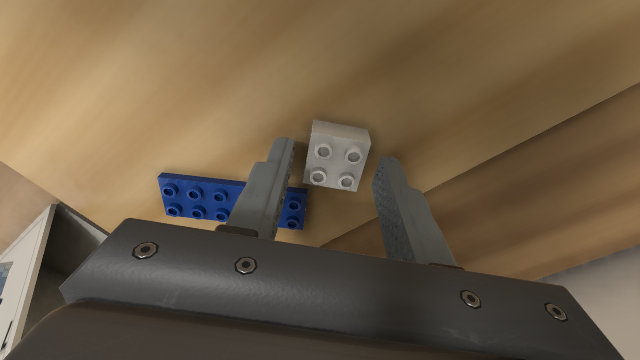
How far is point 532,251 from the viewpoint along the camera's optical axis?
223 mm

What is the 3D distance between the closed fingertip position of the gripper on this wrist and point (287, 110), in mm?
40

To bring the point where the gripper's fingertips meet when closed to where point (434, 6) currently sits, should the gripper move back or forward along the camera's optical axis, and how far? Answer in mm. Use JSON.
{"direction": "back", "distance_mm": 26}

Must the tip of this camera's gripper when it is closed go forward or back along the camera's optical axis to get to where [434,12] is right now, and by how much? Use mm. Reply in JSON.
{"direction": "back", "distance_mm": 25}

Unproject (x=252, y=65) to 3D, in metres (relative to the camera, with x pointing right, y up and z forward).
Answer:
(-0.035, 0.059, 0.143)

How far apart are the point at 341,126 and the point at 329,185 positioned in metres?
0.034

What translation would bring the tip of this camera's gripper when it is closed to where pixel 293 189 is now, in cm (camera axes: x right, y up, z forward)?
(-2.5, -1.6, 2.8)

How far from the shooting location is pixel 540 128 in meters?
0.156

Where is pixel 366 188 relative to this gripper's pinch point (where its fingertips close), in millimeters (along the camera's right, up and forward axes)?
(22, -15, 29)

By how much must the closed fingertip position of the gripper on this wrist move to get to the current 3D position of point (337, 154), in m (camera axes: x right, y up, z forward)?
(0.001, 0.004, -0.005)

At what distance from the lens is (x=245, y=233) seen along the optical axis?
7.8 cm

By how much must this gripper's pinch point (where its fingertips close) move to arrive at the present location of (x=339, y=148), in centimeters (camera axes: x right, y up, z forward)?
(0.2, 0.7, -0.7)

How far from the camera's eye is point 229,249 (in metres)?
0.061

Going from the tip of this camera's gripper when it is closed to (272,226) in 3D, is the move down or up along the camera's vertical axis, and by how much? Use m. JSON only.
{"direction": "down", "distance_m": 0.025}

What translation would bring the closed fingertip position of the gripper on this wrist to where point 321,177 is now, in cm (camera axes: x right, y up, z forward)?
(-0.7, -0.8, 0.3)

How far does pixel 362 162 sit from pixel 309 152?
29 millimetres

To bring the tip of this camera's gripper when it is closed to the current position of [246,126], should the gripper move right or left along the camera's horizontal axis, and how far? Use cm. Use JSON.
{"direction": "left", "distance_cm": 5.1}

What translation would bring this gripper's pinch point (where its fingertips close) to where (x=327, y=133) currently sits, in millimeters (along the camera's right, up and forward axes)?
(-4, 15, -9)

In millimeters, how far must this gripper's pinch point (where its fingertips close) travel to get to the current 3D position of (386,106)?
42

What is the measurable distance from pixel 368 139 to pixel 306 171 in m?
0.038
